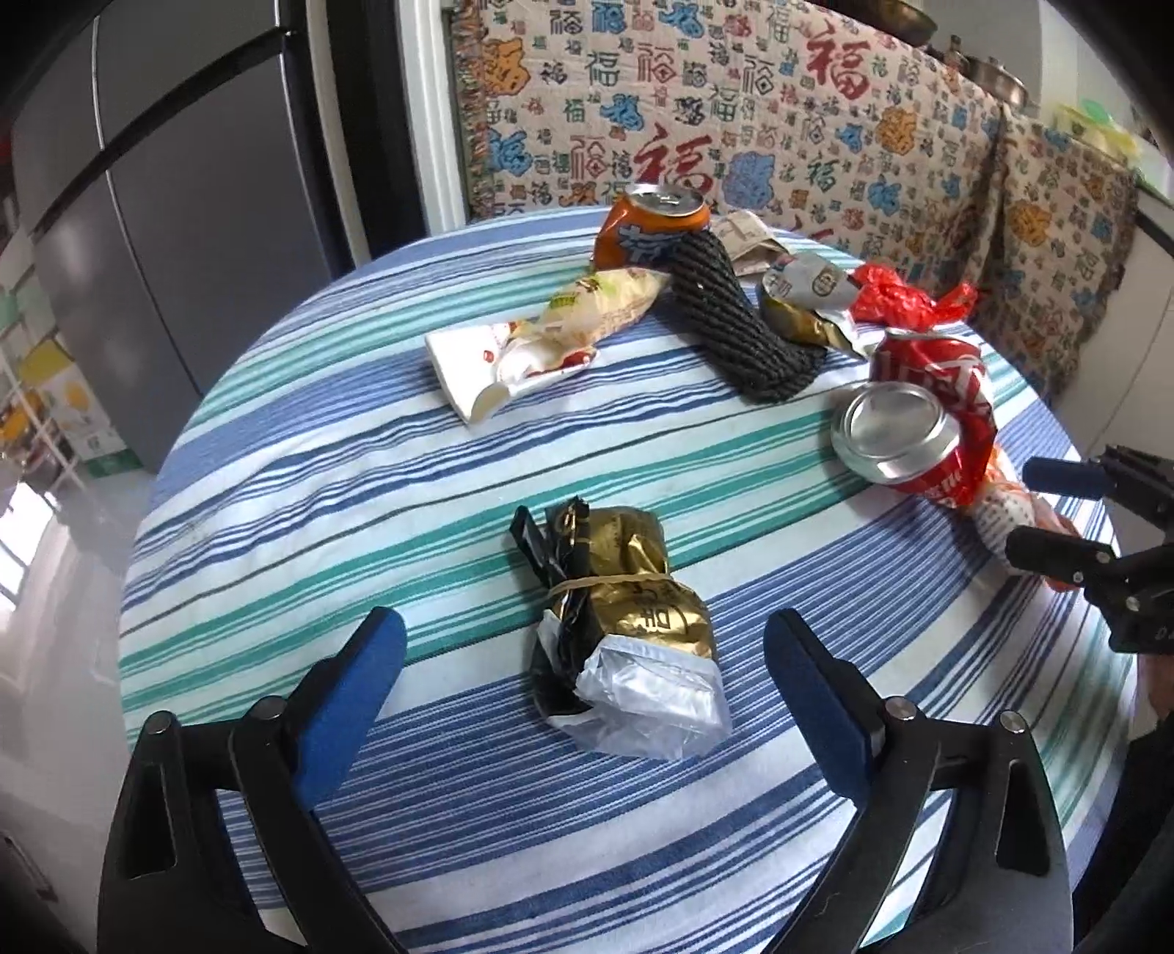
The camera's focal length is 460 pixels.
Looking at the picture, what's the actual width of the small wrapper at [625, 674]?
approximately 0.046 m

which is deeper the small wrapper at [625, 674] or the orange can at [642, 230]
the orange can

